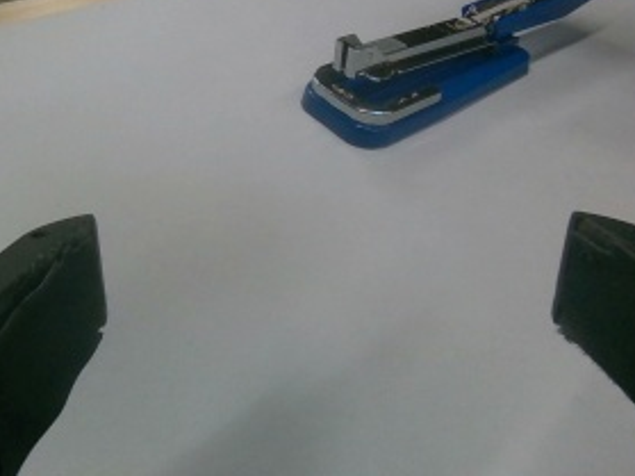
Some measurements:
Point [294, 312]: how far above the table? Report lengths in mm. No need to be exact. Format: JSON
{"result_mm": 0}

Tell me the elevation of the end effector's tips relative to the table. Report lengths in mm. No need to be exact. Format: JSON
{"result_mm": 59}

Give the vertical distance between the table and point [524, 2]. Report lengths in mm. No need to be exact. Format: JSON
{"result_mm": 32}

